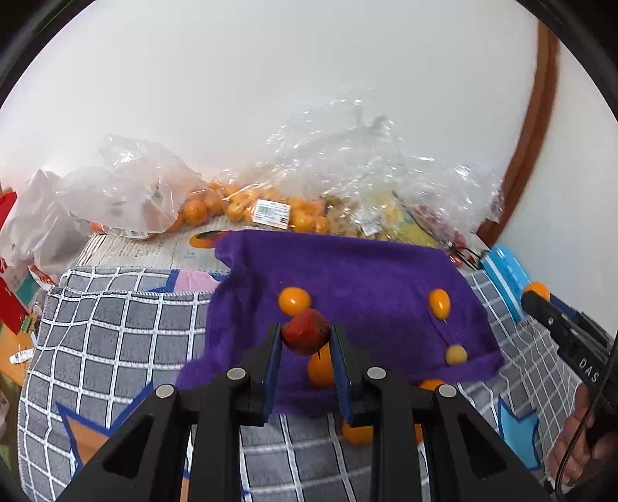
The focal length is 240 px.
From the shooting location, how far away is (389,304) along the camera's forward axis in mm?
289

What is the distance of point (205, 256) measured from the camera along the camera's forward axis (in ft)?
0.97

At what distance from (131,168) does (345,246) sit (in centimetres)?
28.3

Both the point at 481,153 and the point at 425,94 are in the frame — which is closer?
the point at 425,94

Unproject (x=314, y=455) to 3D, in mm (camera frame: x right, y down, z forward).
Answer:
(8, 156, 153)

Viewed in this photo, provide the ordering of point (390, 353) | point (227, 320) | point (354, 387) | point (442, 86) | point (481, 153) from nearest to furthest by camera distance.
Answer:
point (354, 387) → point (227, 320) → point (390, 353) → point (442, 86) → point (481, 153)

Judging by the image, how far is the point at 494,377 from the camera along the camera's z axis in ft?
0.72

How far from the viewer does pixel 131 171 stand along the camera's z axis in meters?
0.18

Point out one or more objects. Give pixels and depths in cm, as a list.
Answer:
- red strawberry (306,331): 10.6 cm
- purple cloth (359,270): 32.4 cm

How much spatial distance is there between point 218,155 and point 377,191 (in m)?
0.28

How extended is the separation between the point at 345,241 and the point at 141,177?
265mm

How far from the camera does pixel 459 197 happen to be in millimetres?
326

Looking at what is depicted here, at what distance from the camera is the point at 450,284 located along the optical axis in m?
0.32

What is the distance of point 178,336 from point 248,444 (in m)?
0.12

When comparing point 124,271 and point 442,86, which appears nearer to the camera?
point 124,271

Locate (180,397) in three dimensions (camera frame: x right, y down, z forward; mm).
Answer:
(-44, 45, 66)

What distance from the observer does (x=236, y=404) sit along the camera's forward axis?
0.07 meters

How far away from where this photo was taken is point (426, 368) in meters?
0.23
